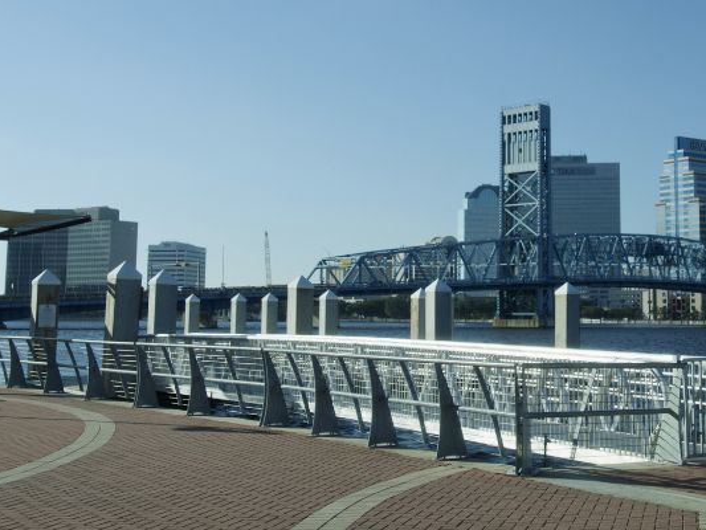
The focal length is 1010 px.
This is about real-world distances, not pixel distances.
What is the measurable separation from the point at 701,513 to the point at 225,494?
390 centimetres

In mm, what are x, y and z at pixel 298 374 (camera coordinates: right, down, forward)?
(-720, 1469, 13641)

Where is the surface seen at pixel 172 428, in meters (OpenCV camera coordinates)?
(-2.42, 2.21, 13.90)

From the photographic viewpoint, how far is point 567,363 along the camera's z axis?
9.45 meters

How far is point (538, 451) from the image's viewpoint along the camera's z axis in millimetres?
11522

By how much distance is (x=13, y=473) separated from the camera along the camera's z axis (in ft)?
32.2

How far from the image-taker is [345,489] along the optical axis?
883 cm

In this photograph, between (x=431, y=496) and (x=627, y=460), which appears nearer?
(x=431, y=496)

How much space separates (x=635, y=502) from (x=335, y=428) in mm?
5729

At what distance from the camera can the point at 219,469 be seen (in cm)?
1011

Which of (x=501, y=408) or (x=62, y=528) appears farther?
(x=501, y=408)

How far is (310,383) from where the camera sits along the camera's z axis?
1676 centimetres

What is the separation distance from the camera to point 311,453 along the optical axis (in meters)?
11.2

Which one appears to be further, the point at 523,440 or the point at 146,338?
the point at 146,338

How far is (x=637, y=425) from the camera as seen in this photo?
10834mm

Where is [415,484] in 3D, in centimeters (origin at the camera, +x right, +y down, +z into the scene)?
(56, 197, 903)

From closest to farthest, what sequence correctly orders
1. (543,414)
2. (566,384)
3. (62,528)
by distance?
(62,528), (543,414), (566,384)

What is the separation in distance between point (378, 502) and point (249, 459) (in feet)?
10.0

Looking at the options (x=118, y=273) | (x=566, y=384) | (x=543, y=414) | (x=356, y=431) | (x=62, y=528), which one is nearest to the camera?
(x=62, y=528)

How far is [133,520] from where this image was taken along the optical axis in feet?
25.0

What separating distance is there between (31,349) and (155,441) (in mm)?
11267

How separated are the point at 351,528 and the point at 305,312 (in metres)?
20.5

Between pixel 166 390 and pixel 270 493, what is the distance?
526 inches
